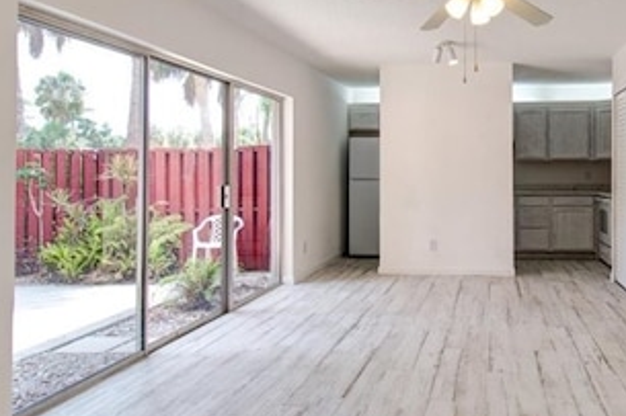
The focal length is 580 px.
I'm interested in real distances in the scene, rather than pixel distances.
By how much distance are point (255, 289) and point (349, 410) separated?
2.98m

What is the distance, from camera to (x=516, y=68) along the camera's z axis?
6.24 meters

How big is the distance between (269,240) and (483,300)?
2.28m

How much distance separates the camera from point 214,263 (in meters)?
5.08

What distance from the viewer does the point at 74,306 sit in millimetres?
3612

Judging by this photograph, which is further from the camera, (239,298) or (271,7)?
(239,298)

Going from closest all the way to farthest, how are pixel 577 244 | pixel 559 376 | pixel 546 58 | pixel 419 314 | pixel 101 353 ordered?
pixel 559 376, pixel 101 353, pixel 419 314, pixel 546 58, pixel 577 244

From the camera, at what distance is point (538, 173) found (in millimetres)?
7976

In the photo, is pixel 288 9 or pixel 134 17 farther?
pixel 288 9

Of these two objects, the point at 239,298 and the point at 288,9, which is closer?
the point at 288,9

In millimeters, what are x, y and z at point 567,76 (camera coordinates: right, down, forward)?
(3197, -1651, 6721)

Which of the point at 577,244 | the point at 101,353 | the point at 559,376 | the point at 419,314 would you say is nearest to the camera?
the point at 559,376

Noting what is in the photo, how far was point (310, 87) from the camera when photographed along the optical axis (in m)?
6.80

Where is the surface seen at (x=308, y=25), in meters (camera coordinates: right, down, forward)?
(-0.01, -1.50, 4.77)

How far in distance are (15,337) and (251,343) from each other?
1.52m

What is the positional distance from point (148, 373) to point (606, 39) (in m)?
4.43

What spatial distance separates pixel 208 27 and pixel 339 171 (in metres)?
3.92

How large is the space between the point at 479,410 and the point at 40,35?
9.23 feet

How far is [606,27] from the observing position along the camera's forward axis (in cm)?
432

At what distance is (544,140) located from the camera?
24.5ft

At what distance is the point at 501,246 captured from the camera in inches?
246

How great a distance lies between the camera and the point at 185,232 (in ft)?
14.9

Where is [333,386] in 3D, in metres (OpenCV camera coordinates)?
(0.14, 0.97, 3.31)
